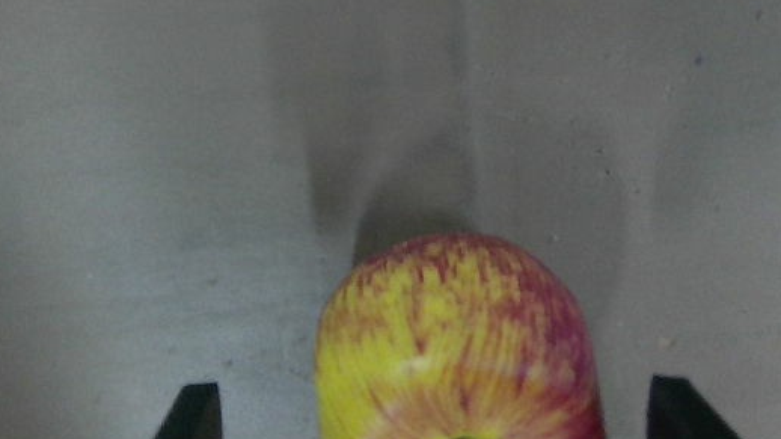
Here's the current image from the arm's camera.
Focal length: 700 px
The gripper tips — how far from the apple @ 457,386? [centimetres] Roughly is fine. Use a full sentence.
The Euclidean distance from the gripper fingertips to the apple @ 457,386 is 4 cm.
